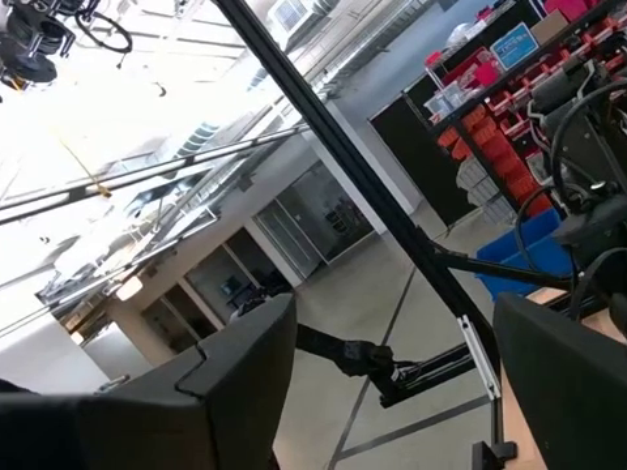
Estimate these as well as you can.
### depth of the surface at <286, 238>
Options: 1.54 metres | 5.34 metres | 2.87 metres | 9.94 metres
5.34 metres

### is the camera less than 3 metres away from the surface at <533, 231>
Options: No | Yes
Yes

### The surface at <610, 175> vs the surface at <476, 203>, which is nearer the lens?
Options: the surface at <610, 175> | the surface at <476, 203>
the surface at <610, 175>

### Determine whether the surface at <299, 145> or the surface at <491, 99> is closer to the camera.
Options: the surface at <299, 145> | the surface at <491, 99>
the surface at <491, 99>

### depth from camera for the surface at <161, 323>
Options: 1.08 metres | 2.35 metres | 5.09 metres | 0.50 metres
5.09 metres

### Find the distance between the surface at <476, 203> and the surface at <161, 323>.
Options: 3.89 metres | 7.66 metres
3.89 metres

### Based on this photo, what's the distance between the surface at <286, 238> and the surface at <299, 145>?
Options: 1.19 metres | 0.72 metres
1.19 metres

